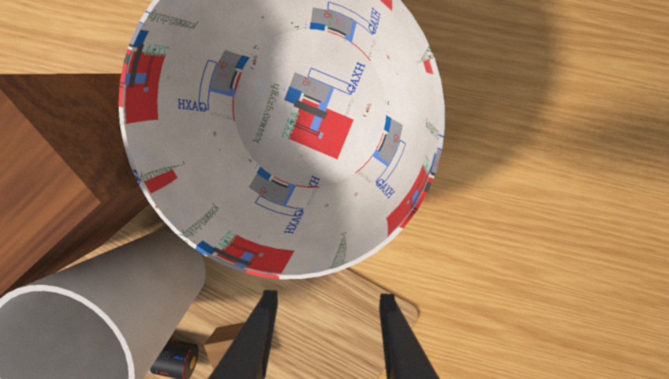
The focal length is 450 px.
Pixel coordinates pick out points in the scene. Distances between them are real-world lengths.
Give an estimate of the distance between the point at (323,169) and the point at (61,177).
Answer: 5.8 in
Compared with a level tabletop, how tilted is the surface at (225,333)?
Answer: 90 degrees
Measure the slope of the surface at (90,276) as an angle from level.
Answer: 84 degrees
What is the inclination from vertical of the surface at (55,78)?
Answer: 0 degrees
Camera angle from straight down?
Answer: 17 degrees
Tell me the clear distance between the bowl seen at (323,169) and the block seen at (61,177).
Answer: 0.3 in
